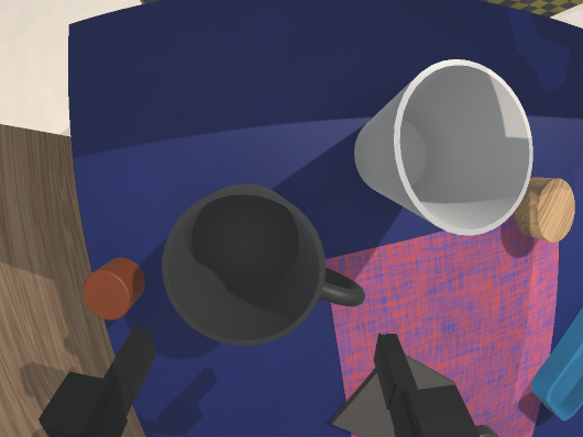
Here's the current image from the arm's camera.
How far is the mug at (249, 267) from where the picture was taken?
1: 15 centimetres 2: 24 centimetres
Answer: 2
How far is the mug at (249, 267) from the cup at (450, 148)?
1: 8 centimetres 2: 16 centimetres
Answer: 2
how far pixel (30, 220) from the cylinder at (113, 288)
1: 30 centimetres 2: 47 centimetres
Answer: 2
If you stretched a string from the tile at (371, 406) straight to pixel (171, 354), how long would it be?
1: 17 centimetres 2: 9 centimetres
Answer: 1
If I drew a straight line from pixel (420, 26) to pixel (548, 98), how long would it be?
1: 15 centimetres 2: 9 centimetres
Answer: 1
